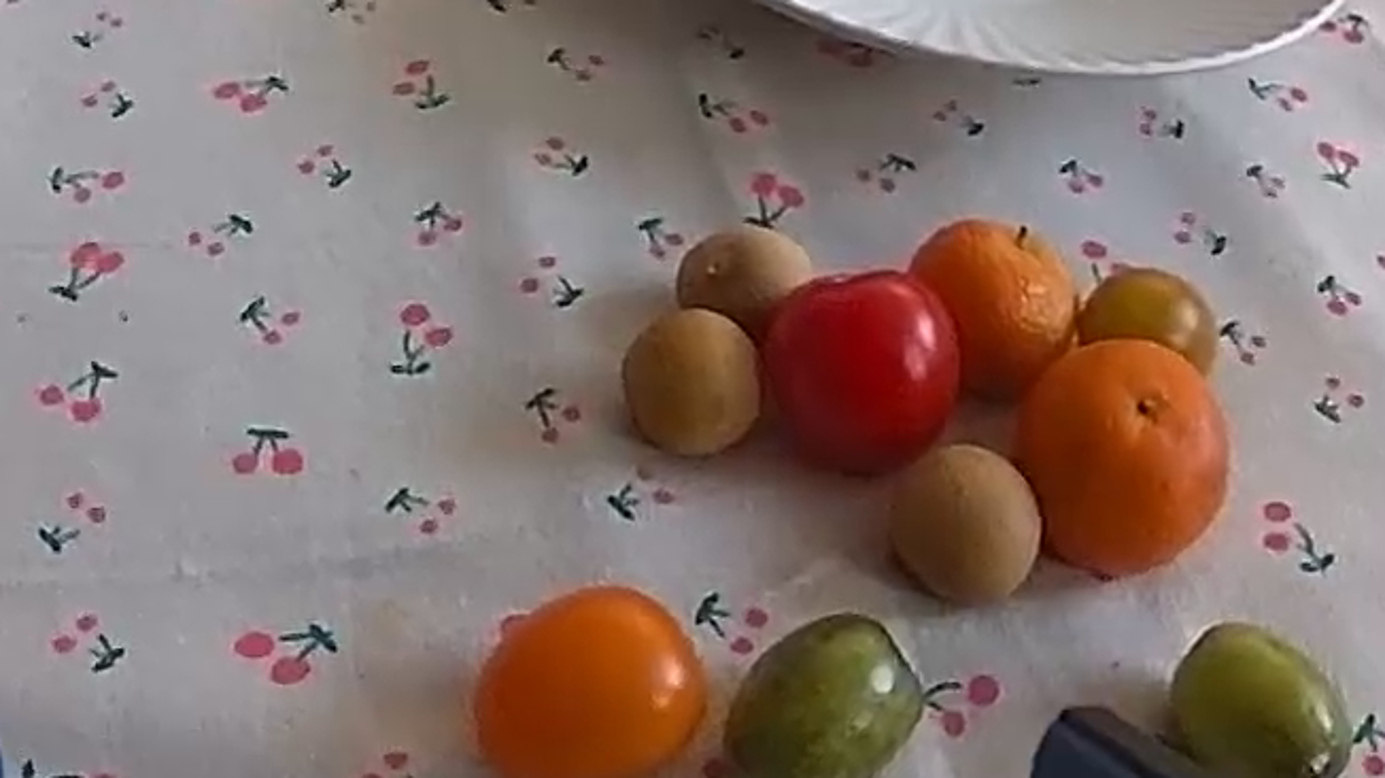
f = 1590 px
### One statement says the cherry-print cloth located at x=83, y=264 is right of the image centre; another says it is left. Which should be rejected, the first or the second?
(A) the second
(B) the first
B

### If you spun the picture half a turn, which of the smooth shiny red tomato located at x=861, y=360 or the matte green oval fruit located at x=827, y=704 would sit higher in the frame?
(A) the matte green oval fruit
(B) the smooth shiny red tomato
A

